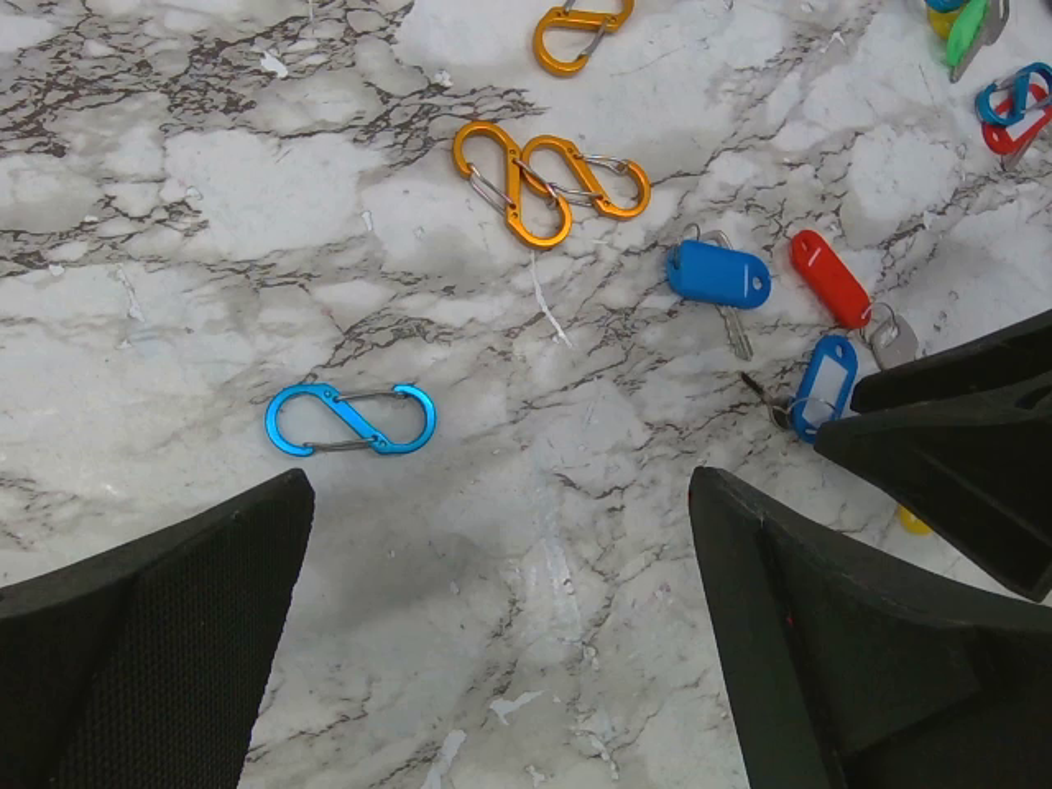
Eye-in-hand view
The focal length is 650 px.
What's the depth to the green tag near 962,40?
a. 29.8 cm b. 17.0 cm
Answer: a
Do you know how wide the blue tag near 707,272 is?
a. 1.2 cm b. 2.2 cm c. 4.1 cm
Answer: b
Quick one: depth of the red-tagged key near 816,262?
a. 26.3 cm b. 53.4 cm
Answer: a
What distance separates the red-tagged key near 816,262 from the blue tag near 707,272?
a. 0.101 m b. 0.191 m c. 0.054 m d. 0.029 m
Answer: c
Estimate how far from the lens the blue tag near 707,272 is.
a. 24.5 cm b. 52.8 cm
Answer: a
